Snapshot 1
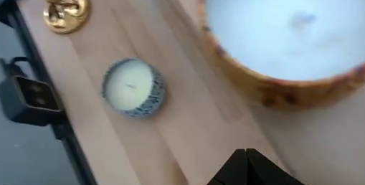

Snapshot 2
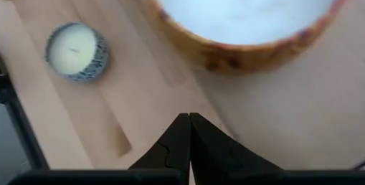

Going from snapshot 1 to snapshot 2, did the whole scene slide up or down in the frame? up
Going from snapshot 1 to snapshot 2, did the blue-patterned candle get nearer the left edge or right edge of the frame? left edge
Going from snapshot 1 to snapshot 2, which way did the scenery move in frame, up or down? up
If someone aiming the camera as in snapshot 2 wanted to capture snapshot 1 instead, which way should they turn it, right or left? left
